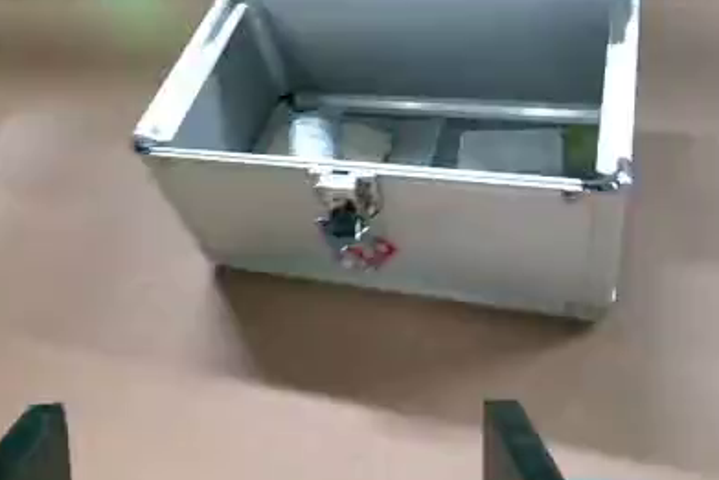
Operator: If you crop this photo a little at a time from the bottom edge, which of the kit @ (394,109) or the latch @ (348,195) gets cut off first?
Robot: the latch
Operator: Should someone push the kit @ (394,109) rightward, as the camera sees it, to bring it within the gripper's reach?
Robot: no
